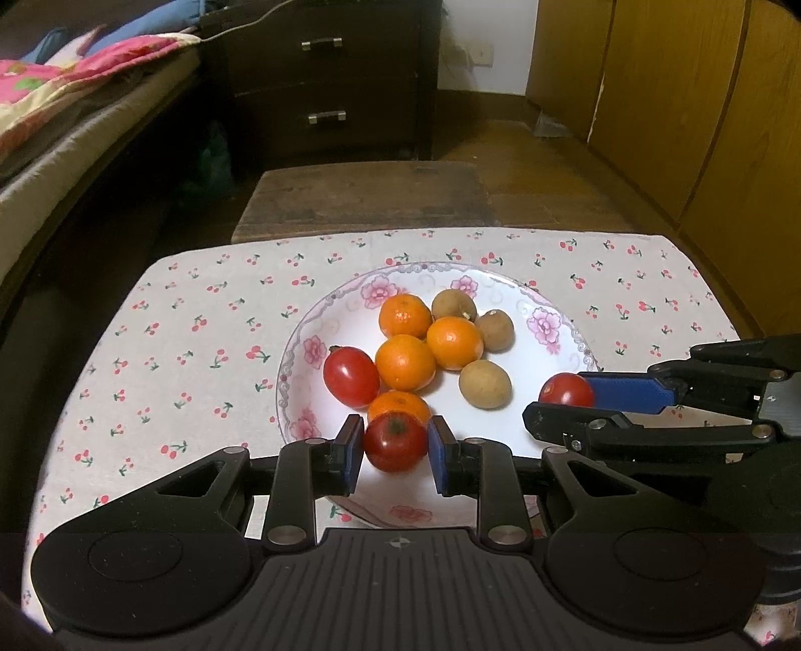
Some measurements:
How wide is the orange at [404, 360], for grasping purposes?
About 33 millimetres across.

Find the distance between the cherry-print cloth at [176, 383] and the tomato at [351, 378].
Straight line: 138 millimetres.

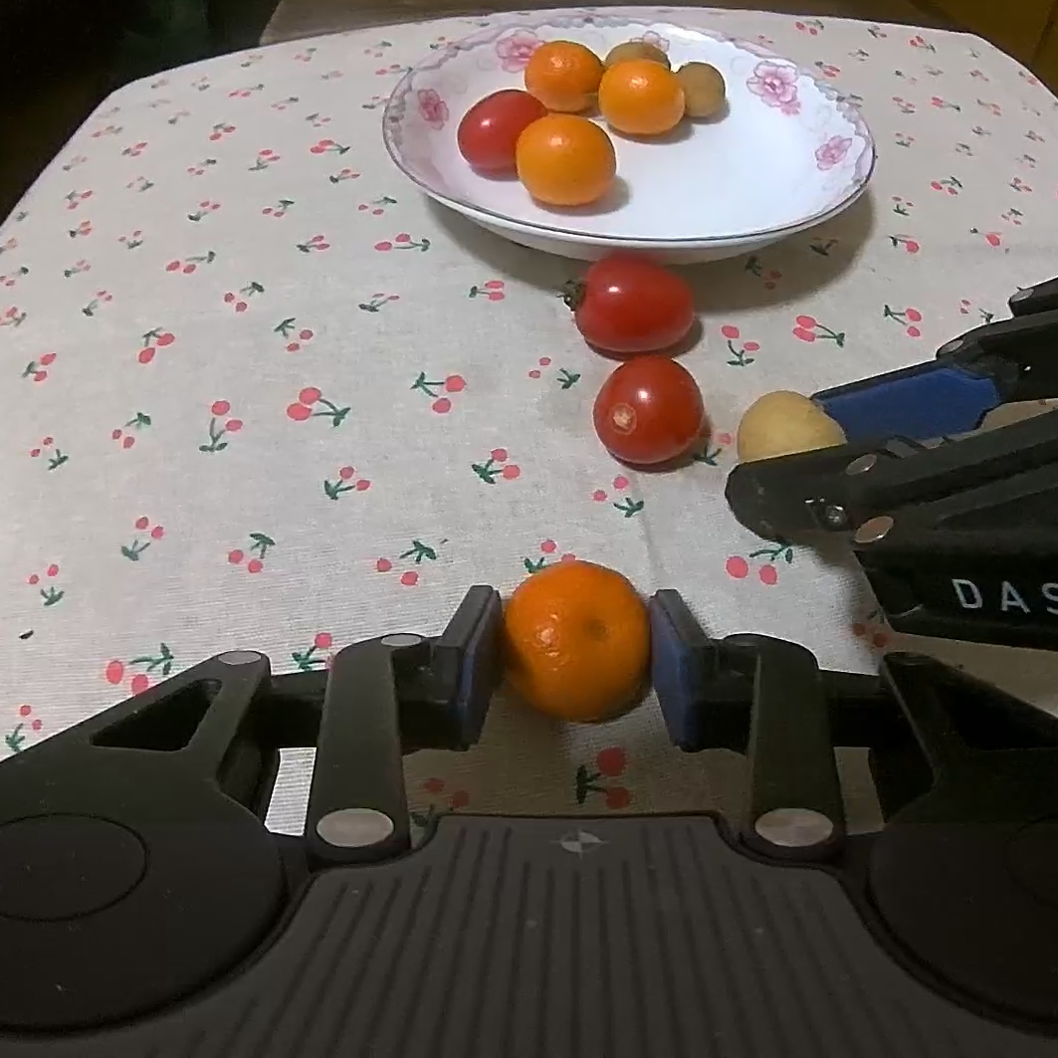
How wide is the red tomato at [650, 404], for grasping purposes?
About 29 millimetres across.

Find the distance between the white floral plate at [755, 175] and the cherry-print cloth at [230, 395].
Straight line: 214 millimetres.

